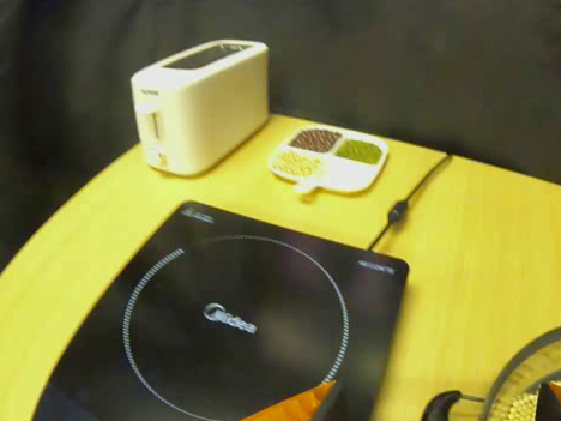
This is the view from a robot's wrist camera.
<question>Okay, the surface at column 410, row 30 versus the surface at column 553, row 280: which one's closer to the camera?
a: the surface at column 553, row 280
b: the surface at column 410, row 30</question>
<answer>a</answer>
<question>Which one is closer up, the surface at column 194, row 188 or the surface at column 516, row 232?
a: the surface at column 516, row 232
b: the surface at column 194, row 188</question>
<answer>a</answer>
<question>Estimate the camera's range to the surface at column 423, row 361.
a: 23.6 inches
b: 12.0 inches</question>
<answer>b</answer>
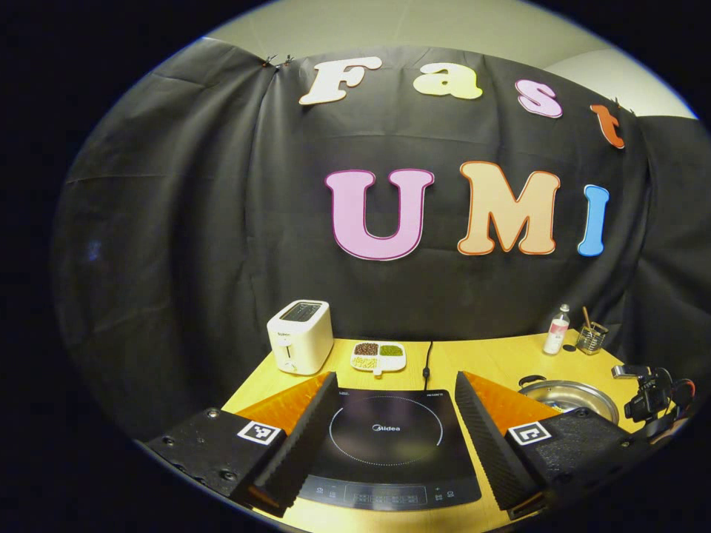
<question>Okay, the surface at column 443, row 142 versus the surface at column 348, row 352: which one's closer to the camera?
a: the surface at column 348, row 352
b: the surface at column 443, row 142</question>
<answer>b</answer>
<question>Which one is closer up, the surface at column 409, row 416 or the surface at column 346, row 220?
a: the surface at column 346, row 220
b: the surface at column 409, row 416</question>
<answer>b</answer>
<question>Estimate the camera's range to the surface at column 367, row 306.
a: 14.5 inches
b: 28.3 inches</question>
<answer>b</answer>
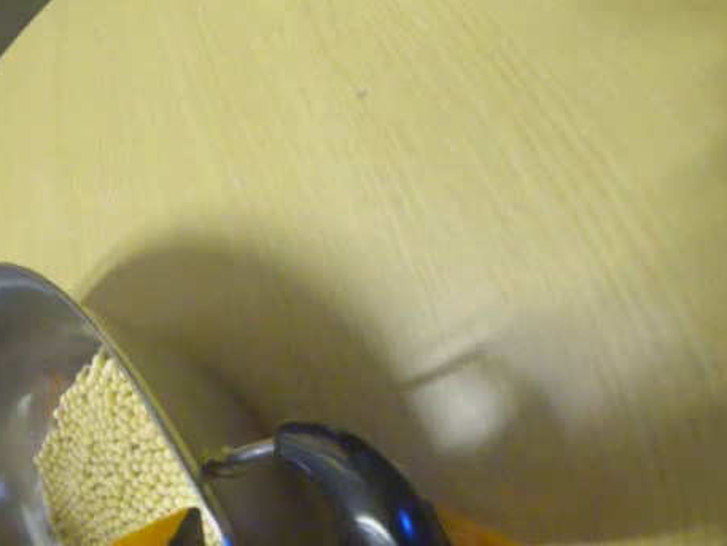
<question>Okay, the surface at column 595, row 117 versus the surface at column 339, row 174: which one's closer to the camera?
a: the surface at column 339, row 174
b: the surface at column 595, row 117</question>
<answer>b</answer>
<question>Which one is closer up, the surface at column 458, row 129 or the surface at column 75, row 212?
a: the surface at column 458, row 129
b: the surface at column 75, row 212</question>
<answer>a</answer>
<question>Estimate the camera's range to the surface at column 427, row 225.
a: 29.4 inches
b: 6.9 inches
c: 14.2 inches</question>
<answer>b</answer>
